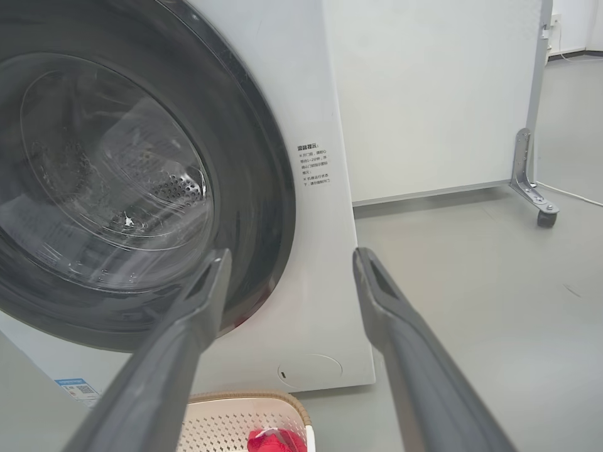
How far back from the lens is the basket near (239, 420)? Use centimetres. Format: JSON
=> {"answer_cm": 47}
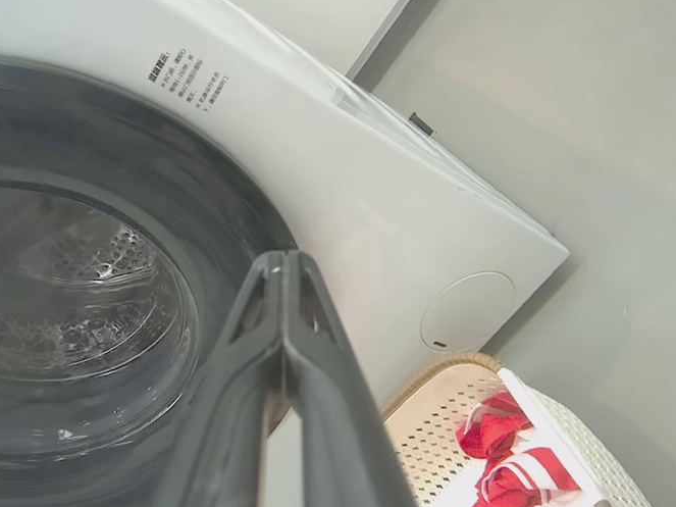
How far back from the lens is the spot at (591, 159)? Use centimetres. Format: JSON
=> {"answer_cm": 61}
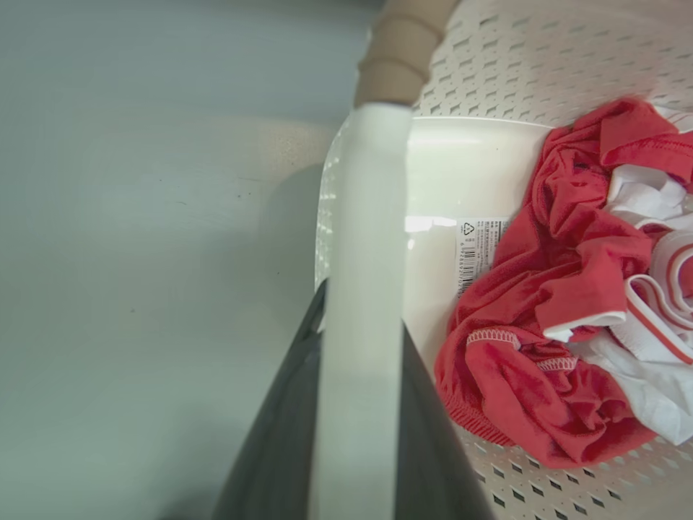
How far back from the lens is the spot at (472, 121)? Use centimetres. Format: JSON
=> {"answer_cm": 22}
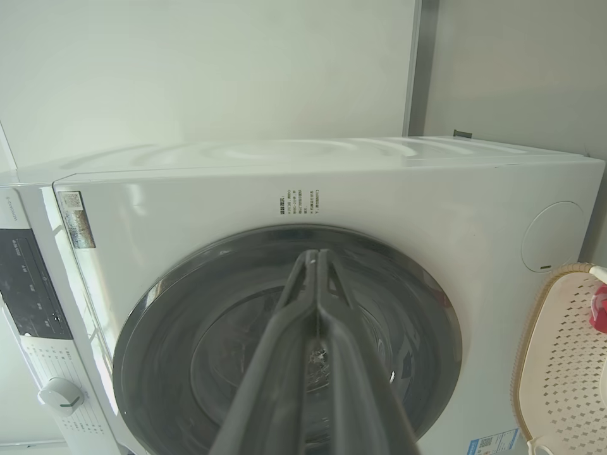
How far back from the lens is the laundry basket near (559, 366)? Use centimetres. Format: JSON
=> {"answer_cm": 40}
